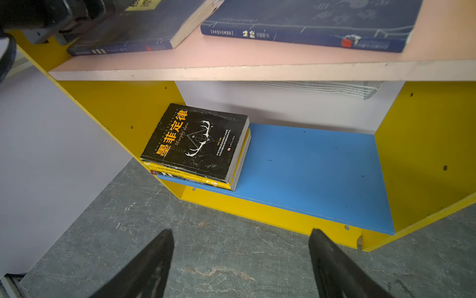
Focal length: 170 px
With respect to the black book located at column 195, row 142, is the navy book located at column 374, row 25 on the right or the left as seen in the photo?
right
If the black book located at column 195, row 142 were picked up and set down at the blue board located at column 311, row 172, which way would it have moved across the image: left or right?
right
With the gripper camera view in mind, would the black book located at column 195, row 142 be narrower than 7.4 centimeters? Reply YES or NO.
NO
